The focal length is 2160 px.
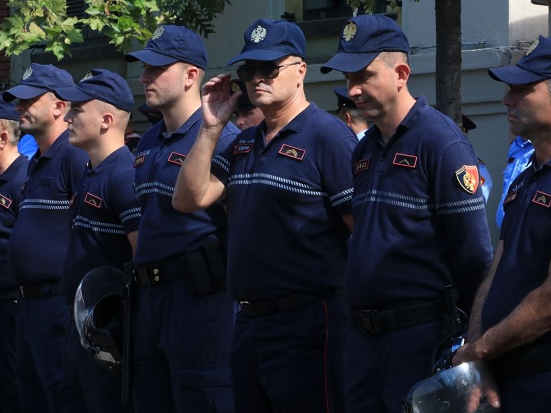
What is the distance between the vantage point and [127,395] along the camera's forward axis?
10634 millimetres

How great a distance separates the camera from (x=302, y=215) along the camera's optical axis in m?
9.28

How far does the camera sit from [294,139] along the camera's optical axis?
9456mm

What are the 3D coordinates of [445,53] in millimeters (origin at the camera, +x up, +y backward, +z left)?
(1066, -15058, -1182)

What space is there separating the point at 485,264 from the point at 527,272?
2.49 feet

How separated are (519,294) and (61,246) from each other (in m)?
4.98

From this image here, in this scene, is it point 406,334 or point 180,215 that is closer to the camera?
point 406,334

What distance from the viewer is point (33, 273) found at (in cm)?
1210

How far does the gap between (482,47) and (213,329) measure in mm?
9410

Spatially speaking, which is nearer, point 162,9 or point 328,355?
point 328,355

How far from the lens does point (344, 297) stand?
9202mm

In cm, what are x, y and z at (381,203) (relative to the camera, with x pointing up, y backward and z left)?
(1, -845, -41)

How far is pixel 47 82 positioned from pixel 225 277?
2.77 m

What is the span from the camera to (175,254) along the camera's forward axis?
10.3m

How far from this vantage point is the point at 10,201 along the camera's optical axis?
13271 mm

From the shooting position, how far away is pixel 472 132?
19778 millimetres

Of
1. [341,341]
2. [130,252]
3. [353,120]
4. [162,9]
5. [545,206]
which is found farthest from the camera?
[162,9]

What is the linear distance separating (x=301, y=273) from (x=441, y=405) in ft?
6.01

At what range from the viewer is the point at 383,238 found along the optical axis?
8390 millimetres

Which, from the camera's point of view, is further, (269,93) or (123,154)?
(123,154)

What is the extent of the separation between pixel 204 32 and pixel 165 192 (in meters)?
10.5

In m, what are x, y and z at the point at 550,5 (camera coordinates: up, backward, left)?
(1.56, -16.81, -2.14)

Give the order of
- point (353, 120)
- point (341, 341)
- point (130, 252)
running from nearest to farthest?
point (341, 341) < point (130, 252) < point (353, 120)
